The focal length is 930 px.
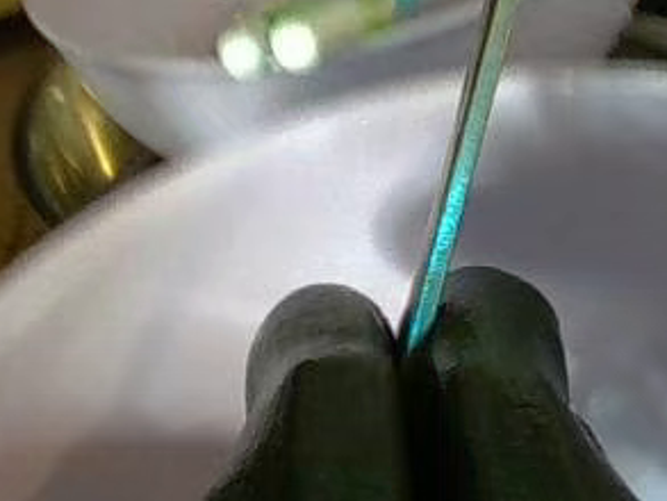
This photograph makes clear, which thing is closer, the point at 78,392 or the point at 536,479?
the point at 536,479

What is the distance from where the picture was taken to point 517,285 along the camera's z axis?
98 millimetres

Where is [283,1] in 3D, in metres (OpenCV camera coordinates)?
(-0.012, -0.061, 0.229)

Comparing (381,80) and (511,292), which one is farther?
(381,80)

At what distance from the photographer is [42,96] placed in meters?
0.229

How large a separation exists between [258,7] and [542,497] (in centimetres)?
18.5

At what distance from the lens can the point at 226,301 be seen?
134 mm

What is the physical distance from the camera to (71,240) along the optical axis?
12.3cm

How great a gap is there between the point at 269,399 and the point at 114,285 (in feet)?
0.194

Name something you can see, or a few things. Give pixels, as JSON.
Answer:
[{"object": "green-tipped utensil", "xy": [333, 21]}, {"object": "thin stick-like utensil", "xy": [501, 12]}]

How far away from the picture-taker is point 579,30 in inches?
6.07

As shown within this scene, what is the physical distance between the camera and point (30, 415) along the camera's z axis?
12.1 cm

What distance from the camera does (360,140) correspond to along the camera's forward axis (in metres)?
0.130

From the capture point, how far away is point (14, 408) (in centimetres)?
11.9

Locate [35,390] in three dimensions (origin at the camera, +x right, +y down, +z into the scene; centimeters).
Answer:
(-4.0, 1.9, 12.1)

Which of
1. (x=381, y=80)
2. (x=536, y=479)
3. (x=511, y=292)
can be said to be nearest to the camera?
(x=536, y=479)

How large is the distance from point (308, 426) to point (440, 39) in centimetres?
9.4

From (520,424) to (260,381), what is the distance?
2.5cm
